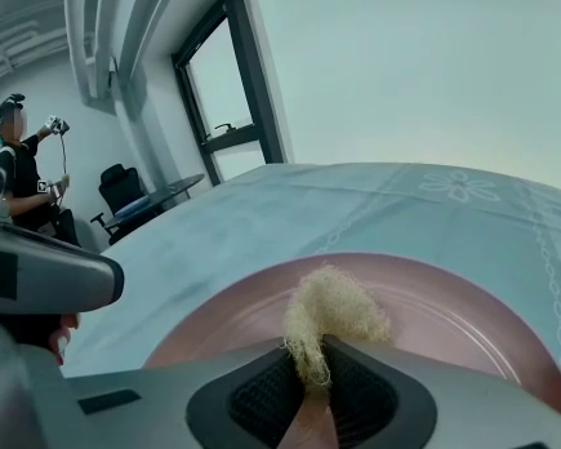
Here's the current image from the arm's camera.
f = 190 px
[request] Report the depth value at the plate @ column 457, row 299. Report lengths in mm. Format: JSON
[reply] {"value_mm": 93}
[request] How far is the surface at column 479, row 358 from me, looking through this camera? Report lengths in mm. Format: JSON
[reply] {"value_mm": 64}
[request] How far is it from the plate @ column 457, row 299 over to the surface at column 479, row 358? Report lengths in mm. Format: JSON
[reply] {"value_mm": 42}
[request] I need to know if the surface at column 314, row 392 is closer than 200 mm to the camera. Format: JSON
[reply] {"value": true}
